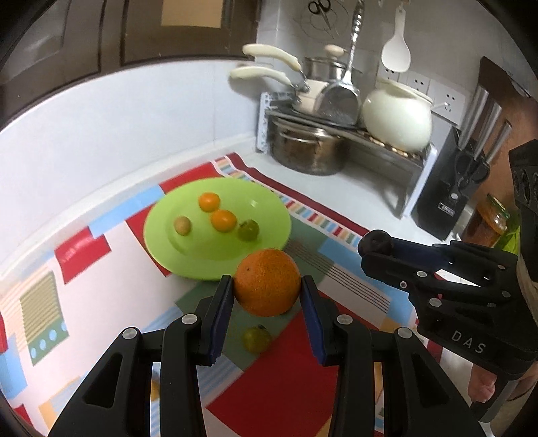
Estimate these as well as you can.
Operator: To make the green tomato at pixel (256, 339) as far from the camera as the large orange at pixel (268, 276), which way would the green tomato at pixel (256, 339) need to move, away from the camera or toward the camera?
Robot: Toward the camera
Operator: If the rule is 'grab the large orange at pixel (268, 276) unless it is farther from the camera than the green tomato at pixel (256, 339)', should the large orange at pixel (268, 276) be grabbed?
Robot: Yes
